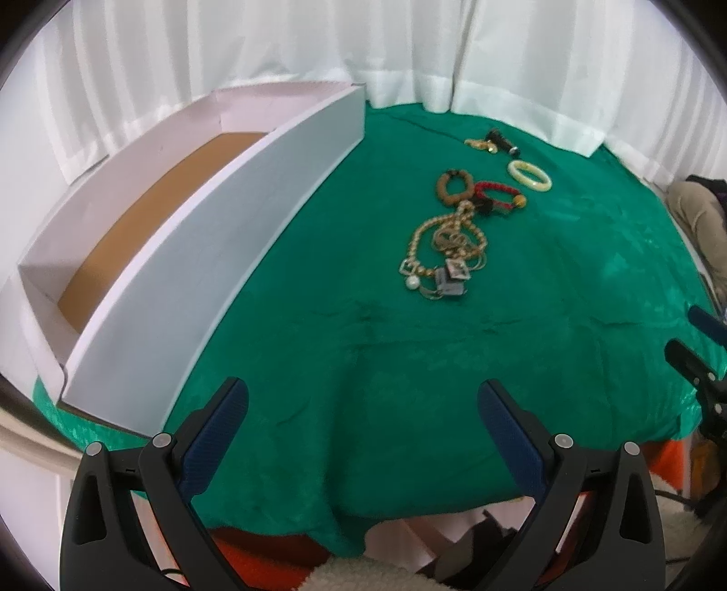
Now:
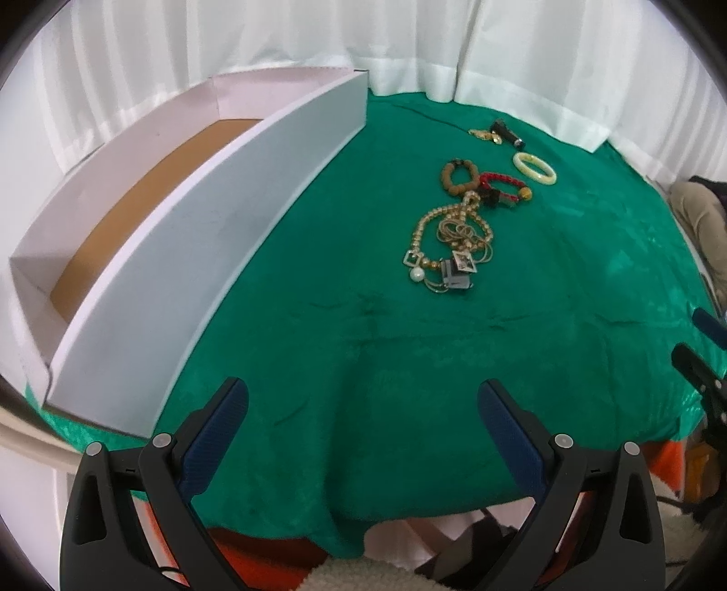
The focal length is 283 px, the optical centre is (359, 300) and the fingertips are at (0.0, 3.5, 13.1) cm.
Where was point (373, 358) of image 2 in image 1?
[370, 362]
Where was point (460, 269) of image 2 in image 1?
[454, 277]
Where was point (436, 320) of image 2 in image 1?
[431, 325]
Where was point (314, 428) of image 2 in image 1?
[314, 428]
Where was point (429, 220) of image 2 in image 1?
[424, 230]
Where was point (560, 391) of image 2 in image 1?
[555, 393]
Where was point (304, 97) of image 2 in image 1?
[304, 113]
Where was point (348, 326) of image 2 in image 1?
[346, 331]
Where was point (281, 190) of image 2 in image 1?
[283, 204]
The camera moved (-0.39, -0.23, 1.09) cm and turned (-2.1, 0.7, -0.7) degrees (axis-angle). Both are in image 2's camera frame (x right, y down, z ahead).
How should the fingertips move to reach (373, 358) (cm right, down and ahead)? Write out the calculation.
Match in image 1: (370, 362)
Lens distortion: small
Corrected for the turn = (370, 362) rotated by (2.1, -0.7, 0.7) degrees = (366, 351)
Parallax in x = 366 − 373 = -7 px, too small to triangulate
Depth ≈ 17.3 cm
Right of the camera = (x − centre x) × depth ÷ focal length = (373 − 359) × 17.3 ÷ 283 = 0.9 cm
Down from the camera = (y − centre y) × depth ÷ focal length = (358 − 300) × 17.3 ÷ 283 = 3.5 cm
Offset = (right, down, depth) − fingertips = (0.9, 3.5, 17.3) − (0.0, 3.5, 13.1) = (0.9, 0.0, 4.2) cm
If I closed now, would that point be between the fingertips? no
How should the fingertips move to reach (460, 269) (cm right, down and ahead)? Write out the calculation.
Match in image 1: (454, 277)
Lens distortion: small
Corrected for the turn = (454, 277) rotated by (2.1, -0.7, 0.7) degrees = (451, 268)
Parallax in x = 451 − 460 = -9 px, too small to triangulate
Depth ≈ 21.0 cm
Right of the camera ≈ 7.9 cm
Down from the camera ≈ -2.4 cm
Offset = (right, down, depth) − fingertips = (7.9, -2.4, 21.0) − (0.0, 3.5, 13.1) = (7.9, -5.9, 7.9) cm
If I closed now, would that point be between the fingertips? no
